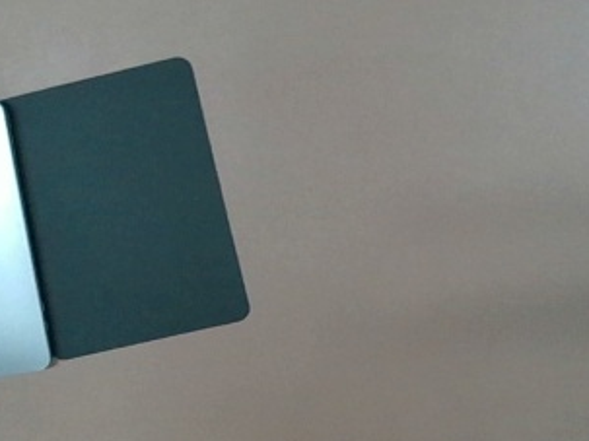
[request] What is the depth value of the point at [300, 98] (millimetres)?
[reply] It's 576 millimetres away.
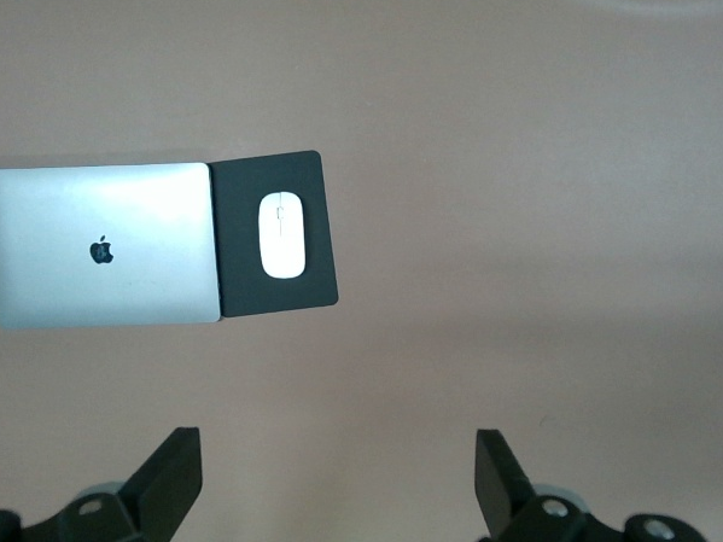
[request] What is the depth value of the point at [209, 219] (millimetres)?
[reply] It's 614 millimetres away.
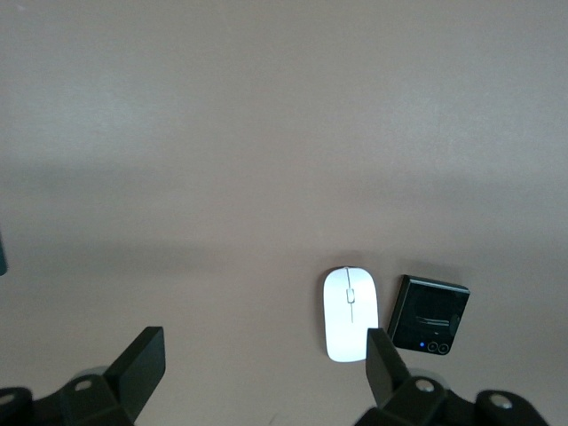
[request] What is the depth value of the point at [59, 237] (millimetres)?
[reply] It's 359 millimetres away.
